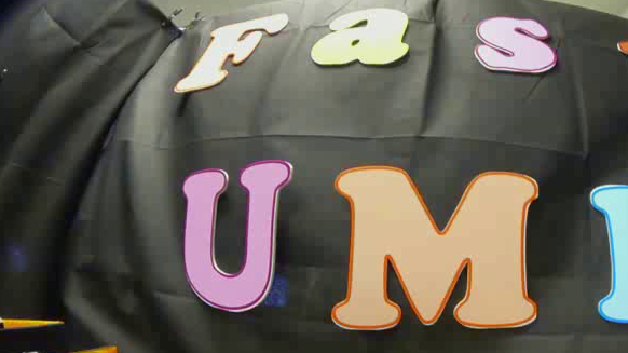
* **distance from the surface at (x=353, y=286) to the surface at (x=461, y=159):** 13.5 in
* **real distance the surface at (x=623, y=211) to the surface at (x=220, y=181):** 32.8 in
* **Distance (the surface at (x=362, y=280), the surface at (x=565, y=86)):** 25.7 in
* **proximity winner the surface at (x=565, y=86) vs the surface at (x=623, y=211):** the surface at (x=623, y=211)
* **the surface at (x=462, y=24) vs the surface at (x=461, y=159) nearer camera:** the surface at (x=461, y=159)
